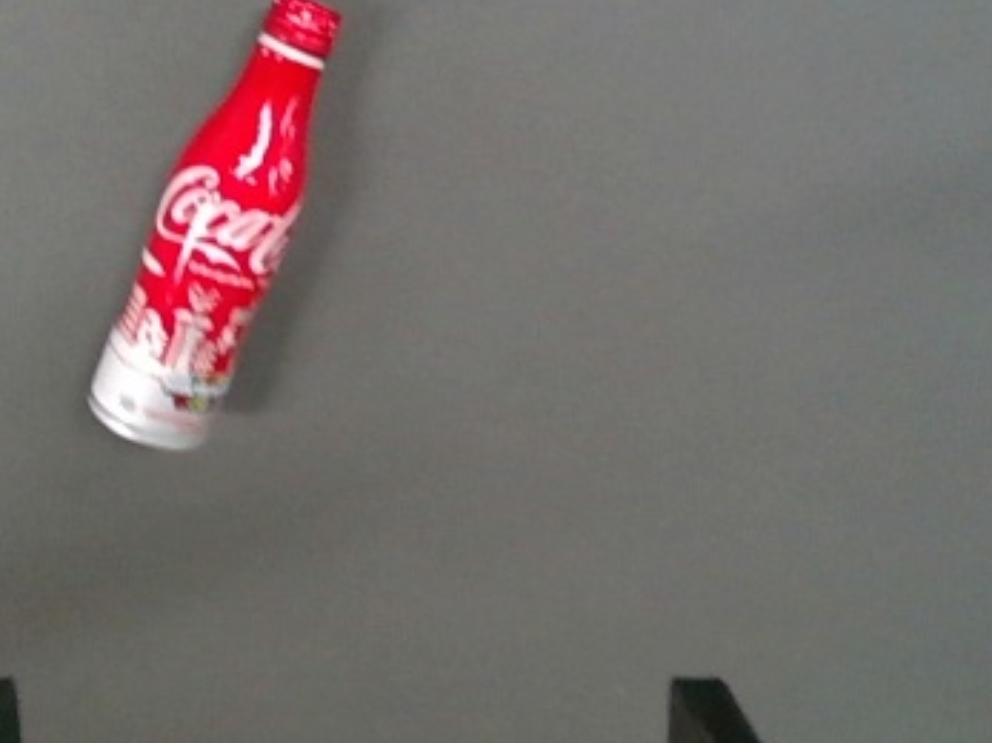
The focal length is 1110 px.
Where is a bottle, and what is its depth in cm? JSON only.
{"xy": [227, 212], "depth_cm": 41.7}
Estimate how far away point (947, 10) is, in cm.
46.0
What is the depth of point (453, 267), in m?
0.481
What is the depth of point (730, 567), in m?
0.535
